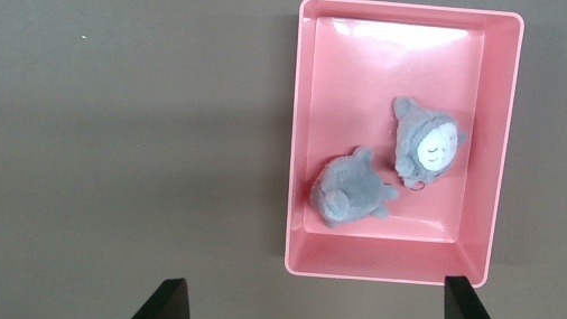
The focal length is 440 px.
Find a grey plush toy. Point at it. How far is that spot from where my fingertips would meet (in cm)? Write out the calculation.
Where the fingertips would meet: pixel (316, 284), depth: about 16.4 cm
Grey plush toy: pixel (349, 193), depth: about 52.6 cm
Forward = object depth - fingertip depth = 52.6 - 16.4 = 36.2 cm
Right of the fingertips: about 1.5 cm
Down from the fingertips: about 2.0 cm
Total distance = sqrt(forward^2 + right^2 + down^2) = sqrt(36.2^2 + 1.5^2 + 2.0^2) = 36.3 cm
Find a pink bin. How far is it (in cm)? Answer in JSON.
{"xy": [369, 53], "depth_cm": 56.2}
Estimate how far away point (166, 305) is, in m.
0.131
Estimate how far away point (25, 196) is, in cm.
60.3
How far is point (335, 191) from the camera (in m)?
0.522
